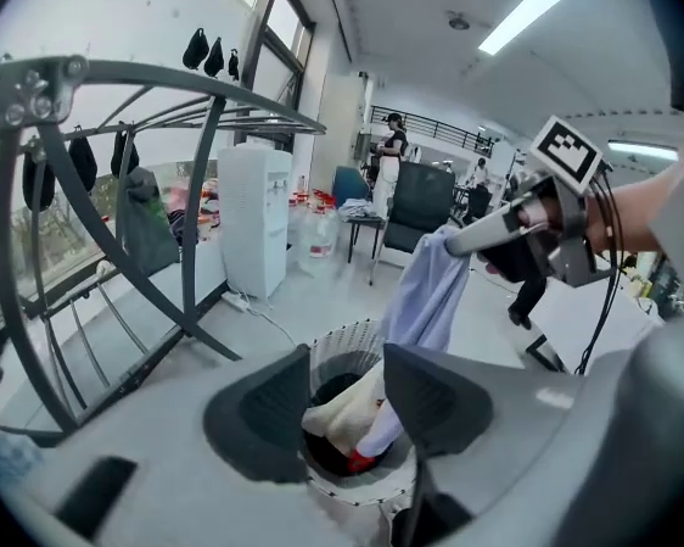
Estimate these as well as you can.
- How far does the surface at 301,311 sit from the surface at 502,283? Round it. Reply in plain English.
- A string stretched from the surface at 502,283 to the surface at 301,311 would measure 242 cm.
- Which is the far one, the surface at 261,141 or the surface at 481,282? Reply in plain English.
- Of the surface at 261,141 and the surface at 481,282, the one with the larger depth is the surface at 481,282.
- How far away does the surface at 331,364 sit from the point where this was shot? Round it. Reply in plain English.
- In camera coordinates, the surface at 331,364 has a depth of 59 cm.
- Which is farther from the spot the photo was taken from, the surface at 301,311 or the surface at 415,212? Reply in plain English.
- Of the two, the surface at 301,311 and the surface at 415,212, the farther is the surface at 415,212.
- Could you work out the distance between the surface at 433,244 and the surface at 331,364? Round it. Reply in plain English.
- Between the surface at 433,244 and the surface at 331,364, the distance is 54 cm.
